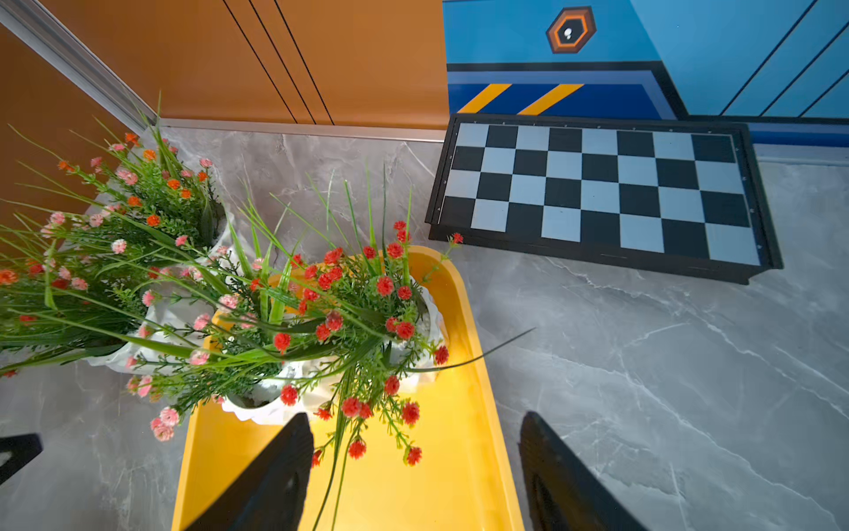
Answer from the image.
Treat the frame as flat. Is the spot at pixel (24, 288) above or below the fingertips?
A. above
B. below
A
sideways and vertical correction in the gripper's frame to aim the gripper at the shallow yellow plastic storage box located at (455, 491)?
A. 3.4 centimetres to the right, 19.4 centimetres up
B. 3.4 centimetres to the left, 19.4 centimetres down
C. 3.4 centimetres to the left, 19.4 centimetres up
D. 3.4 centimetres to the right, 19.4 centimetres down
D
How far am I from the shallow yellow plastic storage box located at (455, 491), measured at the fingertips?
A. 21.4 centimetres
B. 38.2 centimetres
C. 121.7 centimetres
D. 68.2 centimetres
A
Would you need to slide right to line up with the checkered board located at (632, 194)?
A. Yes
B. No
A
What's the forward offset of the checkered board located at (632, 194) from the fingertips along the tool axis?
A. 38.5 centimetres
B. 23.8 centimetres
B
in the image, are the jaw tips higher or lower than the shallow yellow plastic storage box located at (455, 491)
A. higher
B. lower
A
